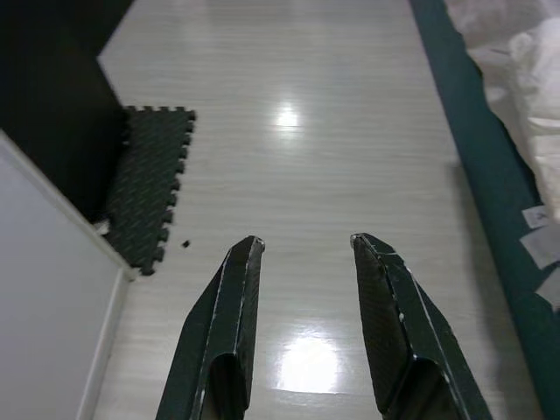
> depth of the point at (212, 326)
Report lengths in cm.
Around 7.3cm.
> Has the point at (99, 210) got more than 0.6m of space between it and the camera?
Yes.
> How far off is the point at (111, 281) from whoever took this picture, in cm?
Around 80.2cm.
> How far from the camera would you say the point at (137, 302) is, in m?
Around 0.858m.
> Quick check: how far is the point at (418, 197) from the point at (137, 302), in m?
Around 0.769m.
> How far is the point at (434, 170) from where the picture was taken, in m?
Around 1.023m.
